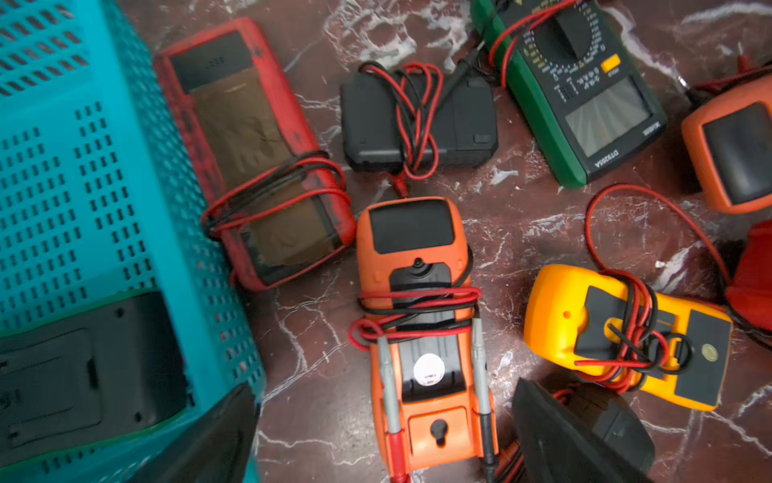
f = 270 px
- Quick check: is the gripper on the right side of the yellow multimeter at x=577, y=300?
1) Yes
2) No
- 2) No
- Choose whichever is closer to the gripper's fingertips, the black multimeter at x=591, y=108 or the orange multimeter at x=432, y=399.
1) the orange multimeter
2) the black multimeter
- 1) the orange multimeter
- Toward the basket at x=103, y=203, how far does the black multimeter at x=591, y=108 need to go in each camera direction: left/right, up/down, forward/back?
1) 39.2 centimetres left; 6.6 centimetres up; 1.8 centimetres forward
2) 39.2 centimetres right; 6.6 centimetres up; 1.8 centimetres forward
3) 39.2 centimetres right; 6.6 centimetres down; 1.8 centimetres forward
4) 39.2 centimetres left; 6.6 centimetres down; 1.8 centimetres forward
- 4) 39.2 centimetres left; 6.6 centimetres down; 1.8 centimetres forward
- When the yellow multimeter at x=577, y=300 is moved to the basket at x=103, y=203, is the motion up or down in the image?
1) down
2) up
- 2) up
